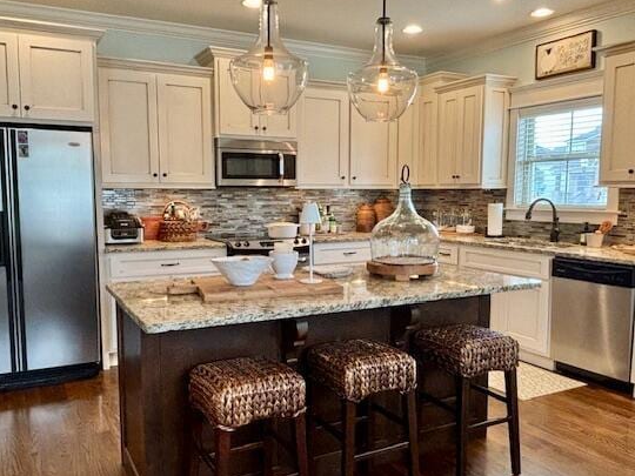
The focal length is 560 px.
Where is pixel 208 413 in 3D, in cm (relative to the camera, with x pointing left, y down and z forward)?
(39, 62, 196)

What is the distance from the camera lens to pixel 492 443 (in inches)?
116

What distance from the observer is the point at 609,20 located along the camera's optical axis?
4261 mm

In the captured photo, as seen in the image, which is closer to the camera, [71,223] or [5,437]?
[5,437]

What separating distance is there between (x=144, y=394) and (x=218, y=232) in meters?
2.99

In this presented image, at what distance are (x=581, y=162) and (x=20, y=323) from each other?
443 cm

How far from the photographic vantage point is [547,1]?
4117 mm

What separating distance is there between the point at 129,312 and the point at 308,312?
26.7 inches

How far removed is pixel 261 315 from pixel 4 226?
2494mm

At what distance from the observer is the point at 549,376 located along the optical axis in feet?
13.1

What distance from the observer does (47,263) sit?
3826 millimetres

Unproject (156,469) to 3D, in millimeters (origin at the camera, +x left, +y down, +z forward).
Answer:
(643, 928, 2202)

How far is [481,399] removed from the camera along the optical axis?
9.85 ft

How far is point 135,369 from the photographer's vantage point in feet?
7.57

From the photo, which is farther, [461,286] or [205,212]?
[205,212]

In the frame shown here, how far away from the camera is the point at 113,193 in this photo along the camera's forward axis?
15.3ft

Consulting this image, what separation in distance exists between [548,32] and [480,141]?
1019 millimetres

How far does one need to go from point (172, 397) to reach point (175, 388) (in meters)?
0.04

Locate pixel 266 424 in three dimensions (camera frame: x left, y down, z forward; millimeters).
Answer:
(218, 797, 2353)

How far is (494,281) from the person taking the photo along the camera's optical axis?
108 inches

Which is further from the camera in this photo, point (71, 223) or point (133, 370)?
point (71, 223)

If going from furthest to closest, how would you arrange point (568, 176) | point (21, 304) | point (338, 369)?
point (568, 176), point (21, 304), point (338, 369)

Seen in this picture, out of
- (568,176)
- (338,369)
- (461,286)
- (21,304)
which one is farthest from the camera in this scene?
(568,176)
